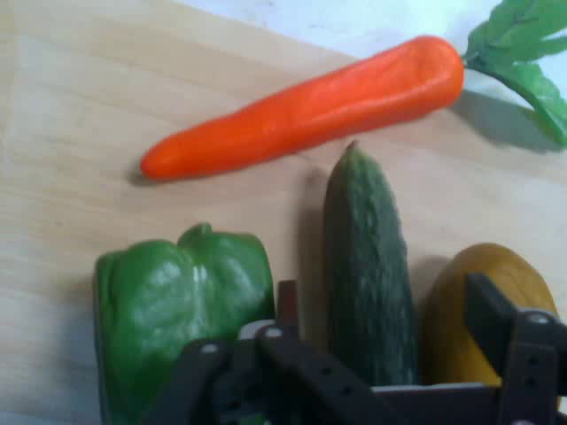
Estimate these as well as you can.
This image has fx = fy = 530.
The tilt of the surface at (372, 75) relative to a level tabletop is 3°.
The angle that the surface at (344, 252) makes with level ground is 69°.
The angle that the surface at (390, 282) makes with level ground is 8°.
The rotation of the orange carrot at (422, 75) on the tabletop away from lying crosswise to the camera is 21°.
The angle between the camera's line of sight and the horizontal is 68°.
